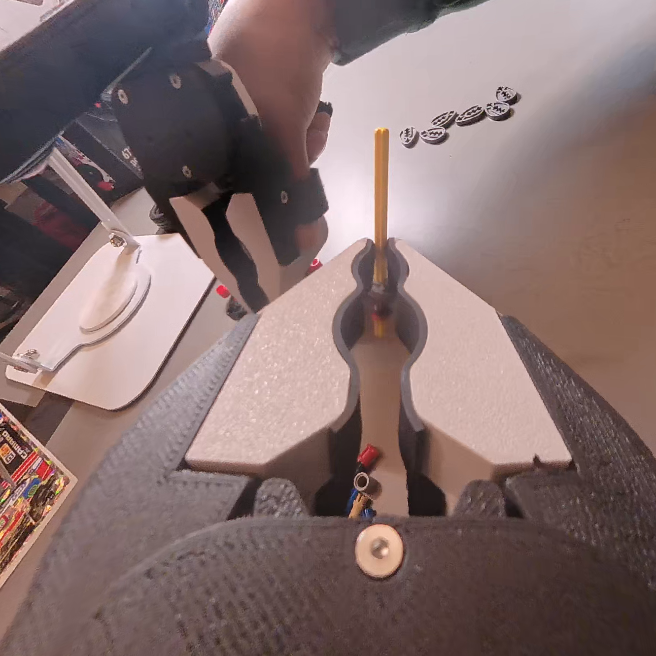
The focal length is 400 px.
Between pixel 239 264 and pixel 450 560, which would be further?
pixel 239 264

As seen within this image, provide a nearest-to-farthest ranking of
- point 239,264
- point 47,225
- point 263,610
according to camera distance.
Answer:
point 263,610, point 239,264, point 47,225

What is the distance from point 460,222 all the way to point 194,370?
0.203 metres

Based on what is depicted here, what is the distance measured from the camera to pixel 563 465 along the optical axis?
6.3cm

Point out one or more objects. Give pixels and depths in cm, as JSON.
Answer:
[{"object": "long thin yellow axle rod", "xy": [380, 185], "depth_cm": 12.8}, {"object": "small red bush", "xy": [379, 310], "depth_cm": 20.6}]

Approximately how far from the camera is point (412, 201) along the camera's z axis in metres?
0.270

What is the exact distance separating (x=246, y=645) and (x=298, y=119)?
0.199 metres

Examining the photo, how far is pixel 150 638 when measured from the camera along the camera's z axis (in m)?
0.051

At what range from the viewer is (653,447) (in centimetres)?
14.0

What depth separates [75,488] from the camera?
0.300m

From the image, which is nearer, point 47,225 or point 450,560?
point 450,560

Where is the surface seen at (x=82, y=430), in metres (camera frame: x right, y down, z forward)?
(-0.174, 0.068, 0.329)

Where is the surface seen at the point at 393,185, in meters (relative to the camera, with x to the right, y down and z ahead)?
(0.051, -0.113, 0.291)

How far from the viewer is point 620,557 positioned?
0.053 meters

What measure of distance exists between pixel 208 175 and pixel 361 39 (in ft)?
0.362

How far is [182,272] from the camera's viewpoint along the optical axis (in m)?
0.370

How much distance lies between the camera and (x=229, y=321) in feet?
1.009

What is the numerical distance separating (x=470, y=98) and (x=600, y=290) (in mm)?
212
